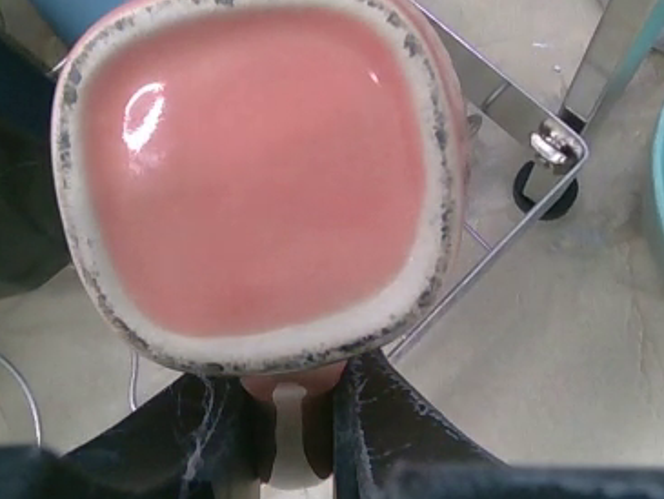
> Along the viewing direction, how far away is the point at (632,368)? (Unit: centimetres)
25.3 centimetres
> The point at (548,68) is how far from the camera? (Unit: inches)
11.2 inches
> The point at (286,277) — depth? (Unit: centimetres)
8.2 centimetres
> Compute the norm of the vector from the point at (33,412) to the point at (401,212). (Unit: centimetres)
23.2 centimetres
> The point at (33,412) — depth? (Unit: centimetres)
26.8 centimetres
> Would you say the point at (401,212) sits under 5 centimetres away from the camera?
No
